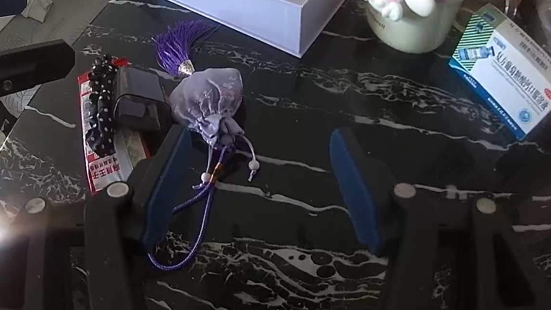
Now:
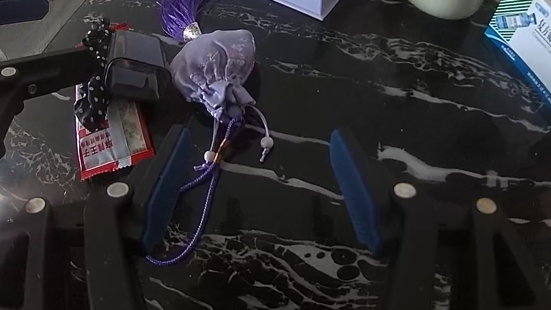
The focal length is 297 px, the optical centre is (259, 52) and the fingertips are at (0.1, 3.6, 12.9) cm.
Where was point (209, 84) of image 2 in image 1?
[205, 117]
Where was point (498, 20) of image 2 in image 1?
[460, 52]
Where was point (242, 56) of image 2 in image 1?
[232, 93]
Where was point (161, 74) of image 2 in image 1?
[162, 106]
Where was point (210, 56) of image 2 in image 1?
[205, 93]
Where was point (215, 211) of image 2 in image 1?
[212, 223]
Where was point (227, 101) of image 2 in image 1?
[221, 131]
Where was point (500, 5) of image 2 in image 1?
[461, 39]
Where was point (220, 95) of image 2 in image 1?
[215, 127]
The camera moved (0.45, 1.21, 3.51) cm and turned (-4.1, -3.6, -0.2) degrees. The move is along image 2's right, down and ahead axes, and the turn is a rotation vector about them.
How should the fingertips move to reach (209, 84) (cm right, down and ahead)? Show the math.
Same point in image 1: (205, 117)
Lens distortion: small
Corrected for the turn = (205, 117) rotated by (4.1, 3.6, 0.2) degrees = (224, 94)
Shift in x = 224 − 209 = 15 px
Pixels from centre = 224 − 259 = -35 px
Depth = (focal length × move right − pixels from centre × move ahead) / shift = (297 × 0.45 − (-35) × 3.51) / 15 = (133.65 − (-122.85)) / 15 = 256.5 / 15 = 17.1 cm
Right of the camera = (x − centre x) × depth / focal length = (209 − 259) × 17.1 / 297 = -2.9 cm
Down from the camera = (y − centre y) × depth / focal length = (84 − 52) × 17.1 / 297 = 1.8 cm
Offset = (right, down, depth) − fingertips = (-2.9, 1.8, 17.1) − (0.1, 3.6, 12.9) = (-3.0, -1.8, 4.2) cm
Between the fingers? no
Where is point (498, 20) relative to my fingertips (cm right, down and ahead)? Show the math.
Same point in image 1: (460, 52)
Lens distortion: too large to triangulate
Depth by eye ≈ 20.3 cm
Right of the camera ≈ 21.5 cm
Down from the camera ≈ -2.9 cm
Offset = (right, down, depth) − fingertips = (21.5, -2.9, 20.3) − (0.1, 3.6, 12.9) = (21.4, -6.5, 7.4) cm
Between the fingers? no
